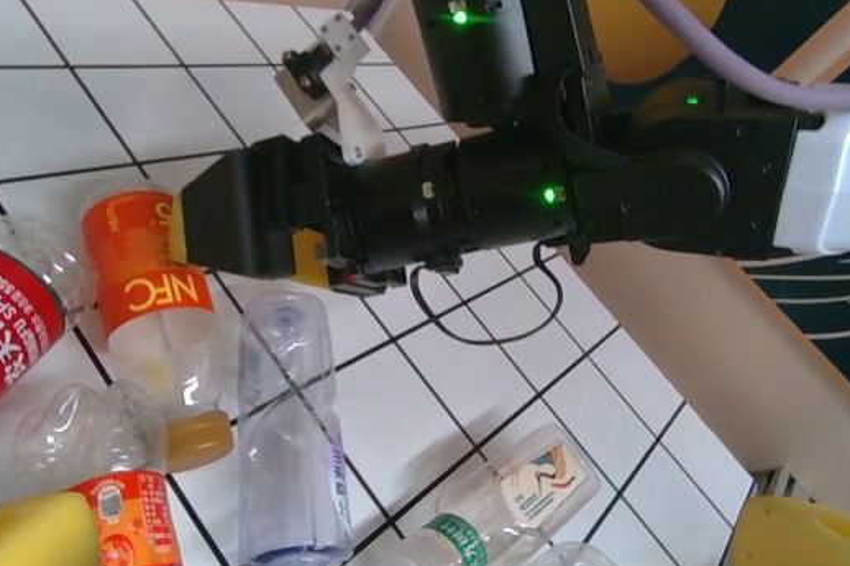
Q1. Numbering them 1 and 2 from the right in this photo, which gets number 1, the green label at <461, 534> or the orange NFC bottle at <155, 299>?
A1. The green label.

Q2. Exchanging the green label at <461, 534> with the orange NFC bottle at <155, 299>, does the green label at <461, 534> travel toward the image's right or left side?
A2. Left.

